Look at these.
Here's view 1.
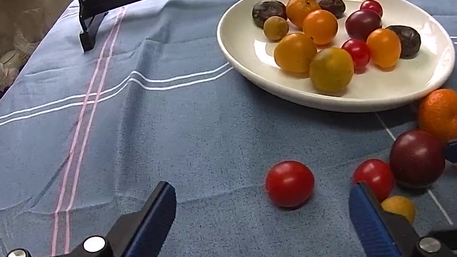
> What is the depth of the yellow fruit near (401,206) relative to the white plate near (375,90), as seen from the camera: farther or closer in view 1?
closer
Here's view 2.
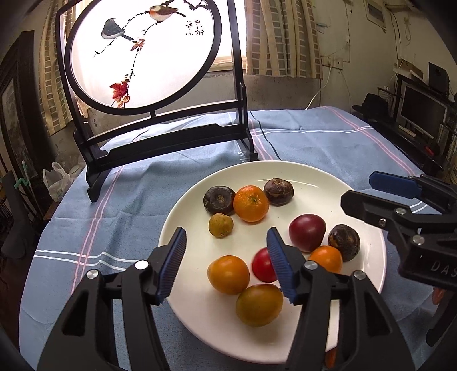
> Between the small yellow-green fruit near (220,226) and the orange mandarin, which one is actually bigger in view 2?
the orange mandarin
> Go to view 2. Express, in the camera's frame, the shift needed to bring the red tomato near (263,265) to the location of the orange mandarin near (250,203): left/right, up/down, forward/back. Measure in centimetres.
left 0.6 centimeters; up 5.4 centimeters; forward 4.8 centimeters
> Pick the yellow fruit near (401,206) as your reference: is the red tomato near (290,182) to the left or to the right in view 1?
left
